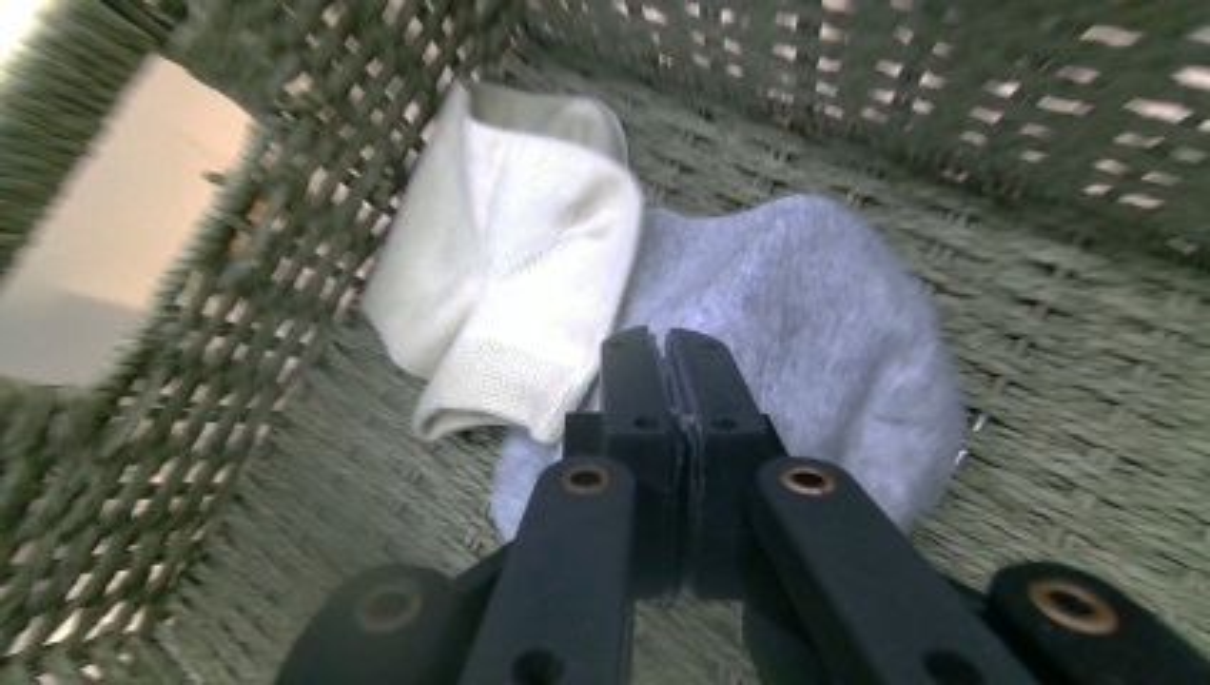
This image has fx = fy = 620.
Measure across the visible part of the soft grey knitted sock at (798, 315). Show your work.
Actual size ≈ 9.6 cm
Opposite edges: (656, 211), (962, 436)
Size in pixels = √((962 − 656)² + (436 − 211)²) = 380 px
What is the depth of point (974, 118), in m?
0.15
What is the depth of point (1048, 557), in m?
0.14
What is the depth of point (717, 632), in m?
0.16
